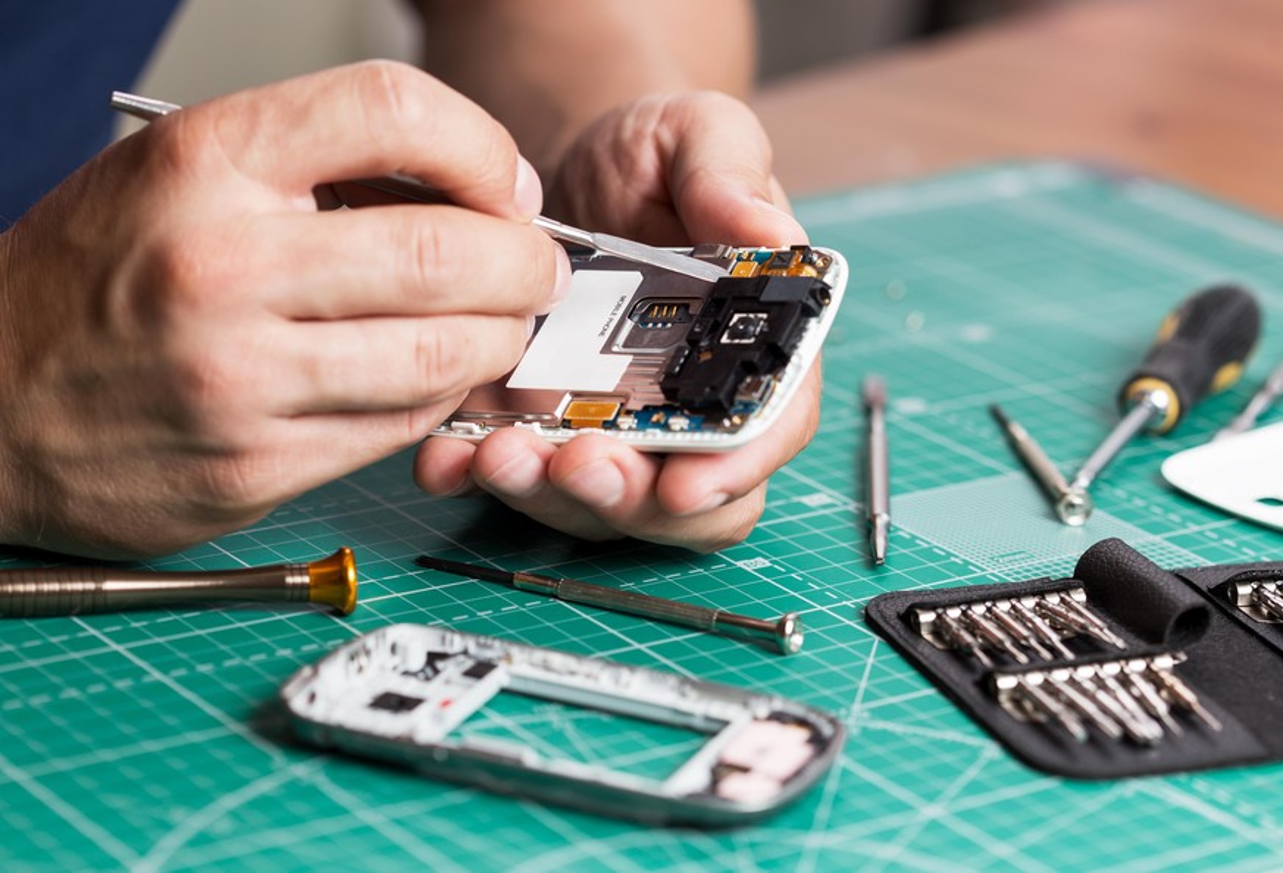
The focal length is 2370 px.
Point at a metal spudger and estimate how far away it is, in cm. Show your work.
Pixel: (434, 197)
Opposite edges: (112, 100), (720, 277)
Apparent span = sqrt((720 - 112)^2 + (277 - 100)^2) = 633 px
Physical span ≈ 14.9 cm
Depth = focal length * physical span / apparent span = 2370 * 14.9 / 633 = 55.8 cm
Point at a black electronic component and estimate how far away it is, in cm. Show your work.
Pixel: (741, 338)
Opposite edges: (670, 401), (811, 278)
Apparent span = sqrt((811 - 670)^2 + (401 - 278)^2) = 187 px
Physical span ≈ 4.2 cm
Depth = focal length * physical span / apparent span = 2370 * 4.2 / 187 = 53.2 cm
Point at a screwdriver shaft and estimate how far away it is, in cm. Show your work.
Pixel: (1117, 440)
Opposite edges: (1070, 491), (1160, 394)
Apparent span = sqrt((1160 - 1070)^2 + (491 - 394)^2) = 132 px
Physical span ≈ 3.5 cm
Depth = focal length * physical span / apparent span = 2370 * 3.5 / 132 = 62.8 cm
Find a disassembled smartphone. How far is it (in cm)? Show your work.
Pixel: (471, 673)
Opposite edges: (290, 682), (828, 766)
Apparent span = sqrt((828 - 290)^2 + (766 - 682)^2) = 545 px
Physical span ≈ 10.9 cm
Depth = focal length * physical span / apparent span = 2370 * 10.9 / 545 = 47.4 cm
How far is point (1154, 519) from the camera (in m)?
0.597
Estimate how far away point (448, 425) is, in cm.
55.1
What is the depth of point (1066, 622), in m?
0.522
